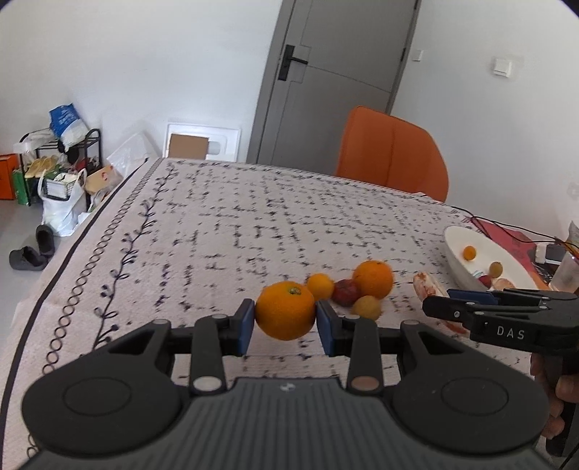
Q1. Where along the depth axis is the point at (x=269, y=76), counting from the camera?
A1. 1387 millimetres.

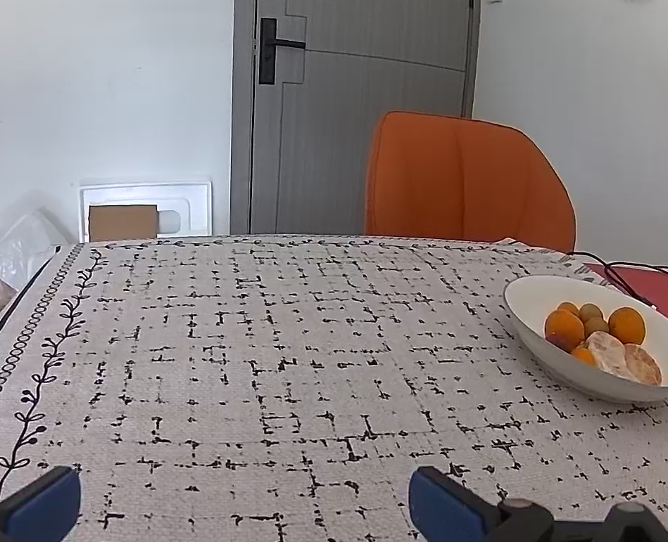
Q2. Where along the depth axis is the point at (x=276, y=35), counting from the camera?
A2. 1664 millimetres.

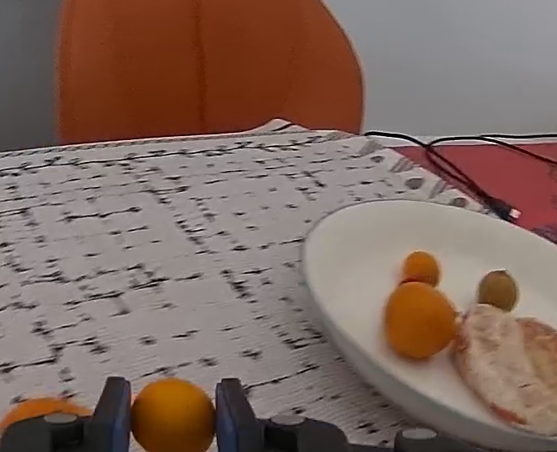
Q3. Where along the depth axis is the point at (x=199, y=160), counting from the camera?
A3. 476 millimetres.

